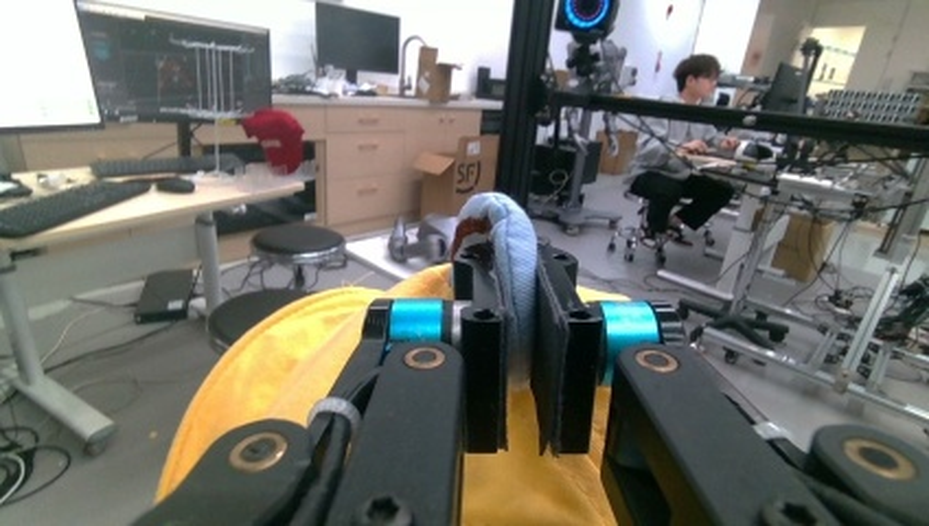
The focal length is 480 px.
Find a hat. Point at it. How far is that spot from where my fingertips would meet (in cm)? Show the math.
Where the fingertips would meet: at (505, 294), depth ≈ 11.4 cm
Hat: at (272, 126), depth ≈ 146.6 cm
Ahead = object depth - fingertip depth = 146.6 - 11.4 = 135.2 cm
Right of the fingertips ≈ -60.4 cm
Down from the fingertips ≈ -43.0 cm
Distance = sqrt(ahead^2 + right^2 + down^2) = sqrt(135.2^2 + (-60.4)^2 + (-43.0)^2) = 154.2 cm
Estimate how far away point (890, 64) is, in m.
4.51
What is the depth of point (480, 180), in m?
3.16
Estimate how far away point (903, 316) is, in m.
2.37
